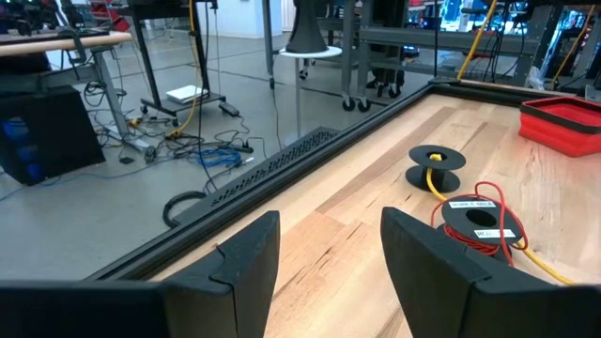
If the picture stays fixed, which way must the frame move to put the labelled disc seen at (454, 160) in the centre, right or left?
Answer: Right.
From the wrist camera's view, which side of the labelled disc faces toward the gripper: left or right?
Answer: Left.
